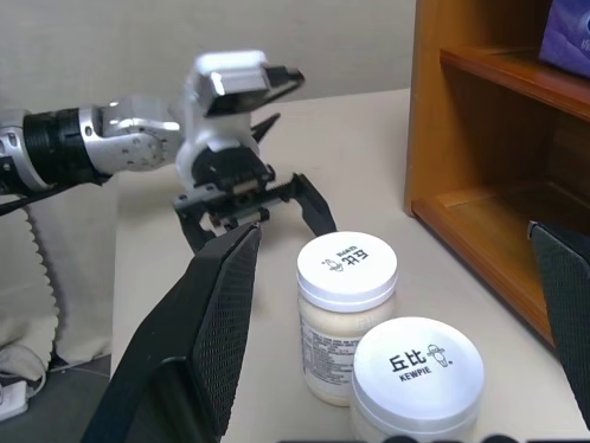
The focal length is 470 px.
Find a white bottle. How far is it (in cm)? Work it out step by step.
Position in the image: (417, 368)
Endpoints: (353, 381), (483, 381)
Apparent size = 483 − 353 = 130 px
True size ≈ 5.4 cm
Distance = focal length × true size ÷ apparent size = 470 × 5.4 ÷ 130 = 19.5 cm
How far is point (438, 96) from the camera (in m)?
0.397
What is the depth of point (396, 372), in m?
0.198
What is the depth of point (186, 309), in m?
0.075
